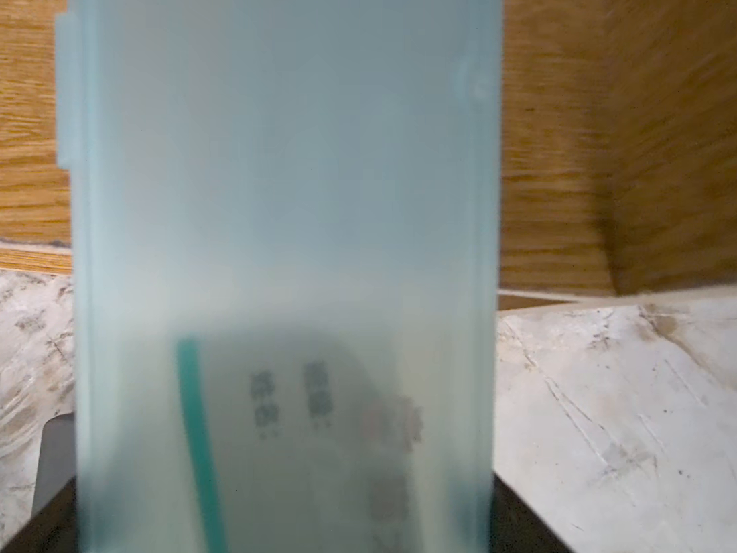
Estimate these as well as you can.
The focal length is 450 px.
How far is the spot at pixel 89,489 from the spot at pixel 469,545 in m?
=> Roughly 0.06m.
Which one's nearer, the spot at pixel 603,423 or the spot at pixel 469,545?
=> The spot at pixel 469,545.
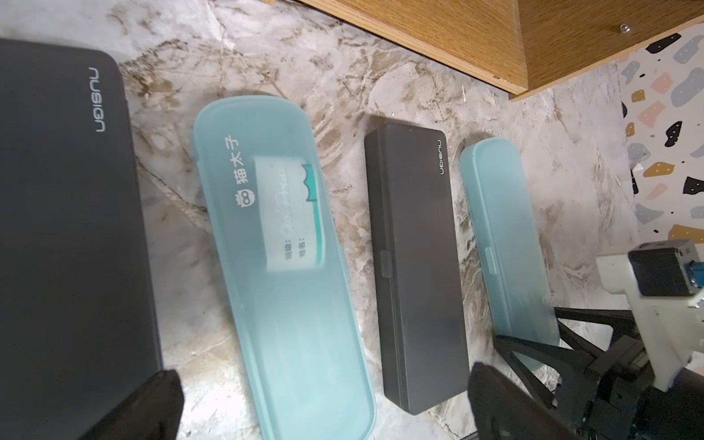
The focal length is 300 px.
How far is the spot at pixel 153,156 from the spot at pixel 139,274 in m?
=> Roughly 0.06m.
Which one's nearer, the spot at pixel 453,66 or the spot at pixel 240,294?
=> The spot at pixel 240,294.
